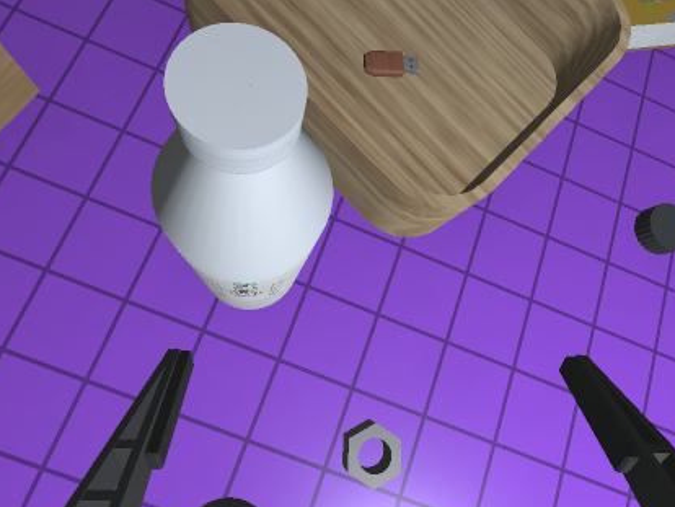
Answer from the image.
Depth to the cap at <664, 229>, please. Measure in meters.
Around 0.330 meters.

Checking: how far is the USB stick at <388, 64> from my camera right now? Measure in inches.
I'd say 12.6 inches.

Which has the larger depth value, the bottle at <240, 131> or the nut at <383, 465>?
That's the nut.

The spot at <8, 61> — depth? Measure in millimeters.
Maybe 248 millimeters.

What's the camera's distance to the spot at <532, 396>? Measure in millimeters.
Approximately 299 millimeters.

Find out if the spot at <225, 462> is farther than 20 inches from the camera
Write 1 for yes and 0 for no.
0

